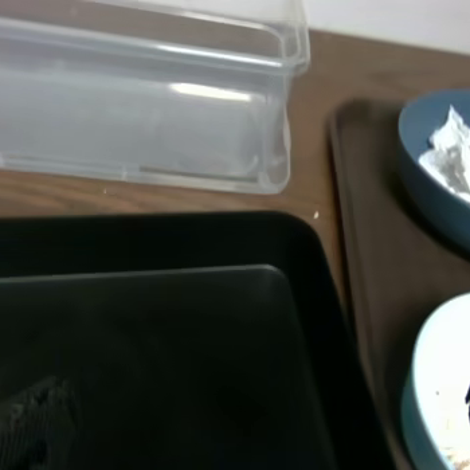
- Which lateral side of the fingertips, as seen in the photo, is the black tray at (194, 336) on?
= left
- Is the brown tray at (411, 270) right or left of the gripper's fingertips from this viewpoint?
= right
